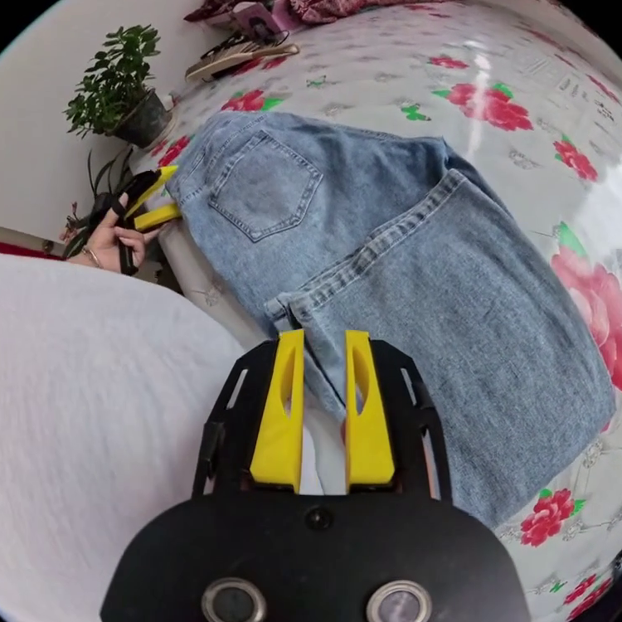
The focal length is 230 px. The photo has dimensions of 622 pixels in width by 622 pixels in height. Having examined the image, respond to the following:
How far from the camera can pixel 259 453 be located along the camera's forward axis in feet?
0.20

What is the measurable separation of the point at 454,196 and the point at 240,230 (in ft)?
0.93

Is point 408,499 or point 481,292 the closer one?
point 408,499

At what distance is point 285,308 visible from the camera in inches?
10.44

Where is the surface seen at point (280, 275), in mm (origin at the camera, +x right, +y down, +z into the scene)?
(-37, -43, 284)

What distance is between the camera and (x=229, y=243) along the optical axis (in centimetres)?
32.7

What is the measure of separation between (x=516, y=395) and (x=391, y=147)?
0.32 m

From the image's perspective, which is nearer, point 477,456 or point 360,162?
point 477,456

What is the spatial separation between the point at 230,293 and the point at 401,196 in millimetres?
257

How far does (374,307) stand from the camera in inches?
9.16

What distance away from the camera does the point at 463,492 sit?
0.15m

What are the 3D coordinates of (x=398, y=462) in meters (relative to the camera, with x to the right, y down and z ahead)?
(0.026, 0.044, 0.057)

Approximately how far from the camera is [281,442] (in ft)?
0.21

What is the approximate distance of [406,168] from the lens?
0.25 meters

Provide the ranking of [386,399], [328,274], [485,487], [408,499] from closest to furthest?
[408,499] → [386,399] → [485,487] → [328,274]

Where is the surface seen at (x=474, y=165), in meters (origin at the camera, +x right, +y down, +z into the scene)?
(0.204, -0.191, 0.225)

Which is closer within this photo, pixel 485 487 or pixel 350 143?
pixel 485 487

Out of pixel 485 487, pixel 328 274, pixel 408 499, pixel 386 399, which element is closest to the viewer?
pixel 408 499

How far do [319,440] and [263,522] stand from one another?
21.5cm

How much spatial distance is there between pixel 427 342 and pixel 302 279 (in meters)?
0.15

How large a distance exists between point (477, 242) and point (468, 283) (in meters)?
0.05

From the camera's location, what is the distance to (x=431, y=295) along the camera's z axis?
0.21 m

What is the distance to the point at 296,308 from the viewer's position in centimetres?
25.8
